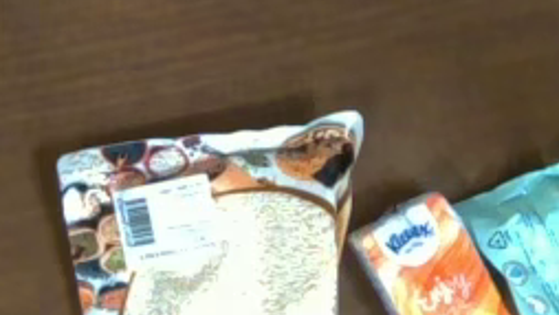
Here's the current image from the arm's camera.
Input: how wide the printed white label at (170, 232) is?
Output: roughly 4.8 centimetres
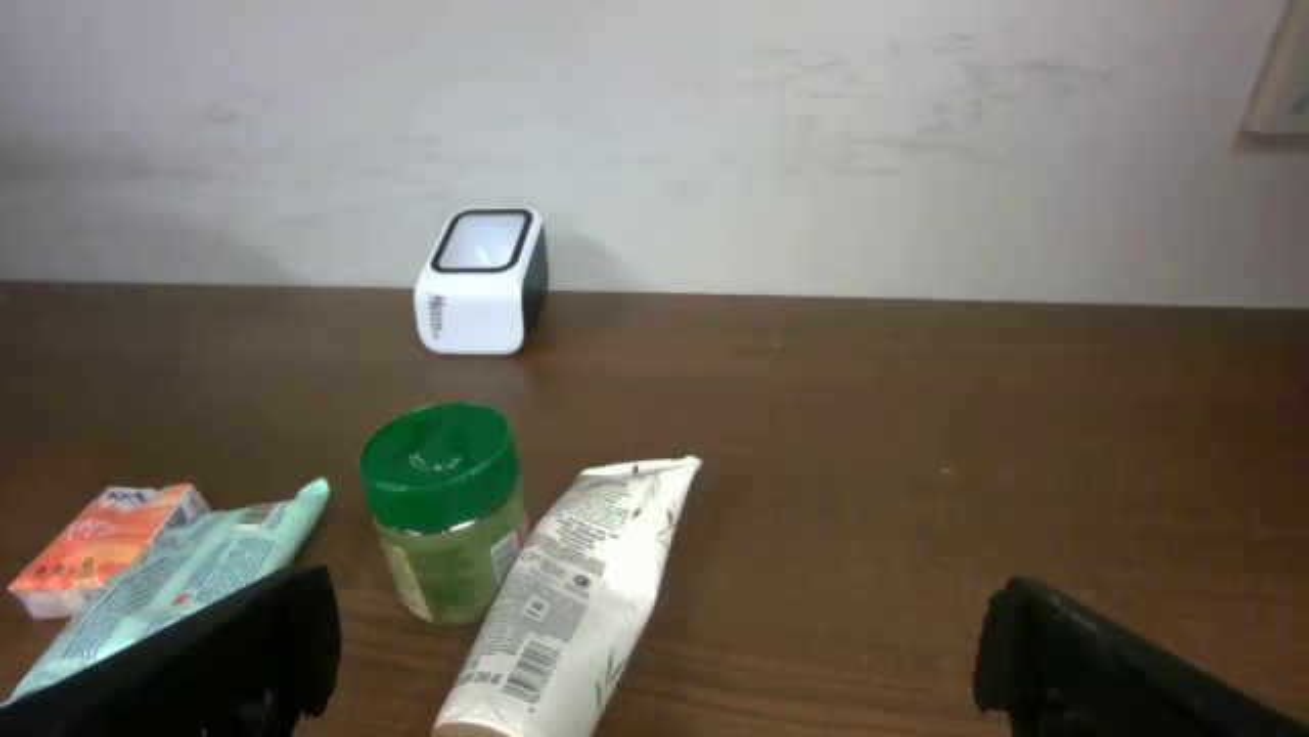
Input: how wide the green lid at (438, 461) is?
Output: roughly 6.2 centimetres
